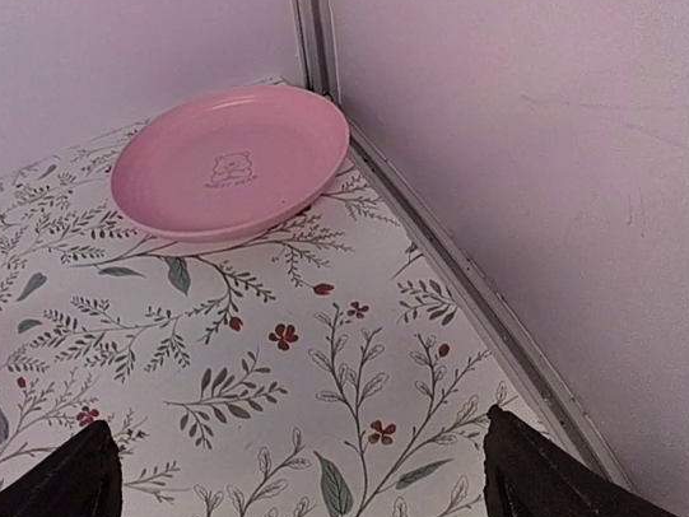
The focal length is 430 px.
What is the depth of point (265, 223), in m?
0.28
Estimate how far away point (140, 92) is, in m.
0.43
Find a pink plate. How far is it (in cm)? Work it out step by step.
Location: (227, 164)
Edges: (112, 193), (347, 137)
Span in pixels = sqrt((347 - 112)^2 + (193 - 137)^2) = 242 px
Physical span: about 18.9 cm
Depth = focal length * physical span / span in pixels = 430 * 18.9 / 242 = 33.6 cm
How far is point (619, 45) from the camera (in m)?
0.12
